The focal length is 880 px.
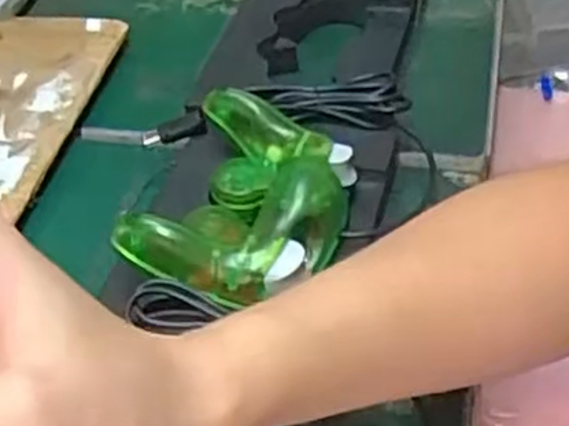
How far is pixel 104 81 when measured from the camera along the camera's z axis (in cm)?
67.0

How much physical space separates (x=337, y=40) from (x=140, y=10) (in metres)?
0.179

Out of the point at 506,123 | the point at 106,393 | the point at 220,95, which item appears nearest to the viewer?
the point at 106,393

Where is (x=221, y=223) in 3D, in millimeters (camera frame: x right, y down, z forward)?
(-34, 6, 472)

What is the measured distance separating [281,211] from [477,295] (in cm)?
12.5

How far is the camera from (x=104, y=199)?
61.5 centimetres

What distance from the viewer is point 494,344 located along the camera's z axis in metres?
0.369

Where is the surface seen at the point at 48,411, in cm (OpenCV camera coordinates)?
(-5.7, 4.8, 21.1)

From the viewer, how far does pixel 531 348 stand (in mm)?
378

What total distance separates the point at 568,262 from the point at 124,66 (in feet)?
1.373

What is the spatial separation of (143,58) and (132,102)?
58mm

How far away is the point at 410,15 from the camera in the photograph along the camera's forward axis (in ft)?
2.207

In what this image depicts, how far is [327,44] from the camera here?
0.695 m

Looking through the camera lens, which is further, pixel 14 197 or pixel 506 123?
pixel 506 123

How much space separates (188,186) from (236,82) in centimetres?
11.0

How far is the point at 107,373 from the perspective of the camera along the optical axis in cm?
23.3

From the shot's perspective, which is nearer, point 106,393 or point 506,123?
point 106,393

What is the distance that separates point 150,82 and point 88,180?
10.4 centimetres

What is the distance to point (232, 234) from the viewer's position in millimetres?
464

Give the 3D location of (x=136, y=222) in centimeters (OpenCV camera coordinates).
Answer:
(-7.4, 0.5, 43.4)

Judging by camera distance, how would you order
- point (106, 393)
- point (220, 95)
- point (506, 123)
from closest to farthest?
point (106, 393) → point (220, 95) → point (506, 123)

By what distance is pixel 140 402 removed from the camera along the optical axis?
235 mm
